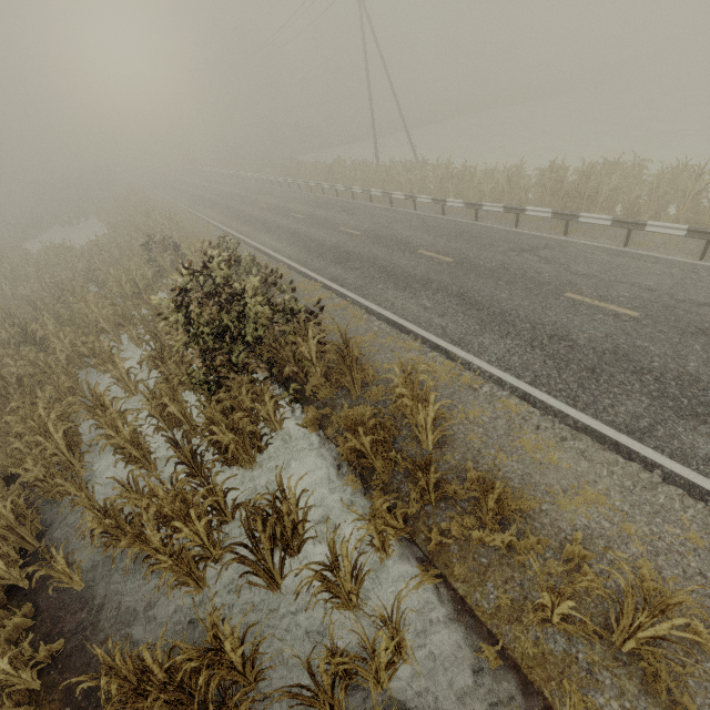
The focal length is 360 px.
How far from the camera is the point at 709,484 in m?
5.27

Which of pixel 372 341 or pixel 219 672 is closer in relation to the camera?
pixel 219 672

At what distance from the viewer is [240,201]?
28.8 metres

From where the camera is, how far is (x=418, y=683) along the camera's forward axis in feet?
14.9

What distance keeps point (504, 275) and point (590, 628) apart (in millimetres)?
9139

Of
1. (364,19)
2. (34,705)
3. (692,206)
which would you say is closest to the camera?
(34,705)

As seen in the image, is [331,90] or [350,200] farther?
[331,90]

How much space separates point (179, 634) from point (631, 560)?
6.65 meters

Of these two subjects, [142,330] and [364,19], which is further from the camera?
[364,19]

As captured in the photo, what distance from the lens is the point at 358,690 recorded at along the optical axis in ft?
15.0

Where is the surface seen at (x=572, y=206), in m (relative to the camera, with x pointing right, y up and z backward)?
(8.67, 5.89, -14.12)

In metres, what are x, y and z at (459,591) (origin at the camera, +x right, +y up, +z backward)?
(1.50, -3.40, -5.09)

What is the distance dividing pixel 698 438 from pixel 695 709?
13.0 feet

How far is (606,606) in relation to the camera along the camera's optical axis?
14.8 feet

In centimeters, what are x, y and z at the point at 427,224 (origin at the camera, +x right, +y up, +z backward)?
(333, 598, -1628)

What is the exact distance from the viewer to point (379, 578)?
5.60m

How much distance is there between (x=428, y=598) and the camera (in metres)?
5.22

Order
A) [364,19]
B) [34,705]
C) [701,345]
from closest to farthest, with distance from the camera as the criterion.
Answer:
[34,705], [701,345], [364,19]
